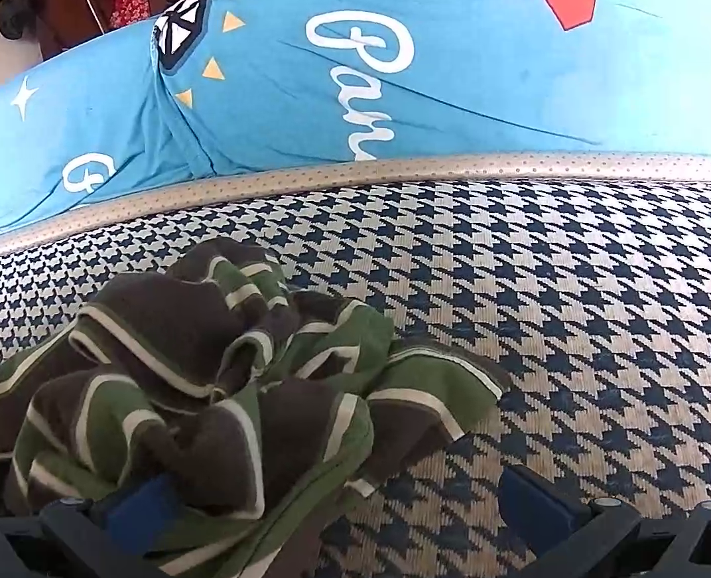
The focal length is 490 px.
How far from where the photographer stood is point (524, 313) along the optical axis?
26.3 cm

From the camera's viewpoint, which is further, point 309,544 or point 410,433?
point 410,433

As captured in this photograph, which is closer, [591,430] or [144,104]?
[591,430]

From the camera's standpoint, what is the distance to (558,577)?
2.33 inches

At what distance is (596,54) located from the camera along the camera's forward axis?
13.45 inches

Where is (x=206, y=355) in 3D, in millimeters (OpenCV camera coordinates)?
(-60, 26, 192)

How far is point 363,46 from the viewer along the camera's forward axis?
1.217 ft

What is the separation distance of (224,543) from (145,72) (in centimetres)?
41.3

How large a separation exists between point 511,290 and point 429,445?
0.111m

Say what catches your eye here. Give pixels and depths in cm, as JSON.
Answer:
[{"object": "blue printed cover", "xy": [400, 79], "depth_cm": 37.8}]

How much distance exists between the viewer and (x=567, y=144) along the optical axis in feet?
1.237

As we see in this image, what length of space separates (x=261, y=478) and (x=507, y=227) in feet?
0.783

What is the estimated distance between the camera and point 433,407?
0.699ft

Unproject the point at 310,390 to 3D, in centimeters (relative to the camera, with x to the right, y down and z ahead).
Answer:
(-1.8, 4.0, 19.1)

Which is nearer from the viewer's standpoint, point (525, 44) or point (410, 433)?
point (410, 433)

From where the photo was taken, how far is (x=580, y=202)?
0.332 meters

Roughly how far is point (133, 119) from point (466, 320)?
1.171ft

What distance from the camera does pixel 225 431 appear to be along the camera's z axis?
149 millimetres
